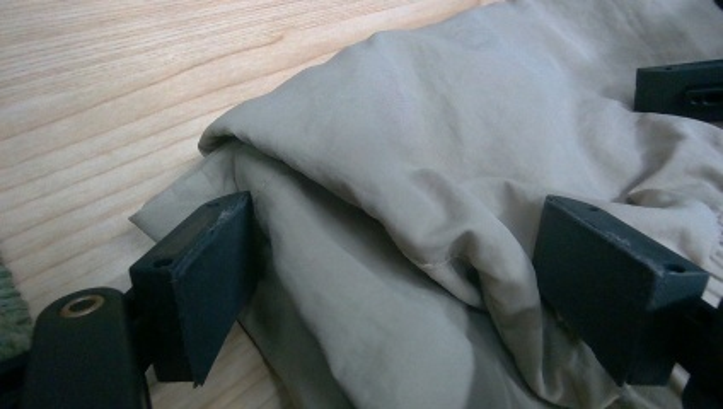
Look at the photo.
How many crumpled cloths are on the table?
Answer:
One
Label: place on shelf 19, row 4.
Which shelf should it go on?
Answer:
Shelf 19
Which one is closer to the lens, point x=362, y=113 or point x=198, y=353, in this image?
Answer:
point x=198, y=353
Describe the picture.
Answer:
A crumpled greyish fabric item lies on a light wooden surface, with black gripper fingers around it.
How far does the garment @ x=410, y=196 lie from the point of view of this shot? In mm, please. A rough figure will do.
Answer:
about 82 mm
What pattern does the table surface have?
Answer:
Wood grain lines
